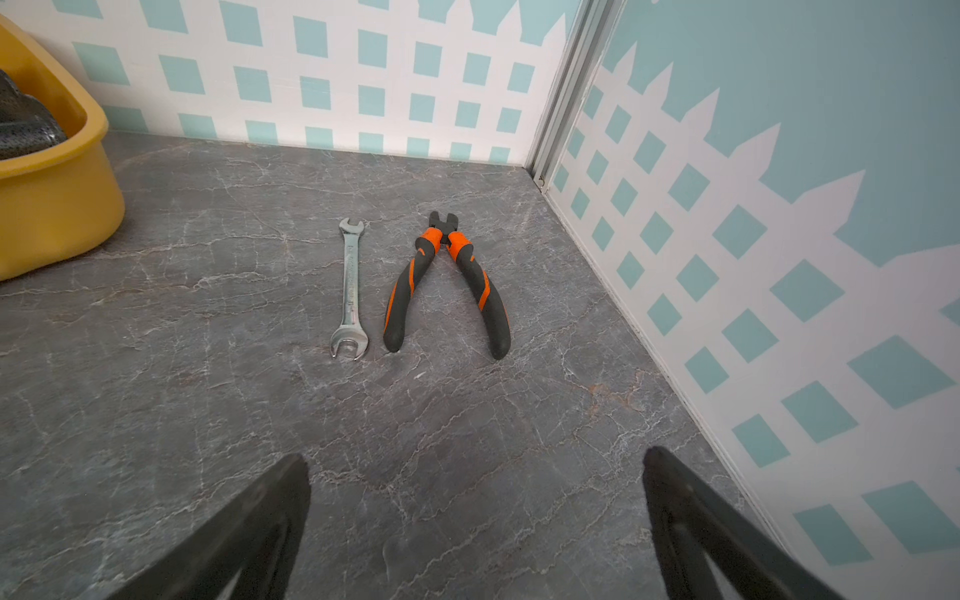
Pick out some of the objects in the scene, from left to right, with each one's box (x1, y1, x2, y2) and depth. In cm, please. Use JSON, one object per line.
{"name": "silver metal wrench", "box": [330, 218, 368, 360], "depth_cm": 23.0}
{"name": "orange and black pliers", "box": [384, 211, 510, 360], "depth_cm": 30.2}

